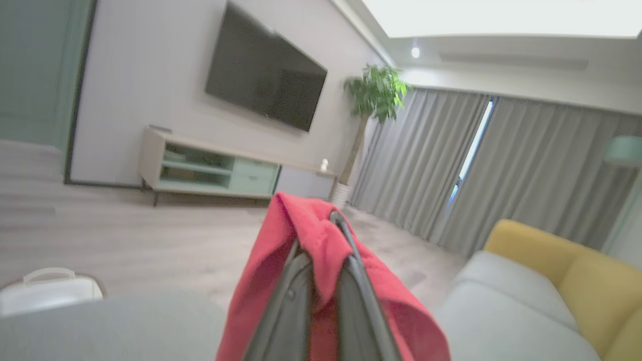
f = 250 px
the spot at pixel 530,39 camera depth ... 2.26 m.
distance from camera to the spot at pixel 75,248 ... 1.05 m.
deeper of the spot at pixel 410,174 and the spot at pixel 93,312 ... The spot at pixel 410,174.
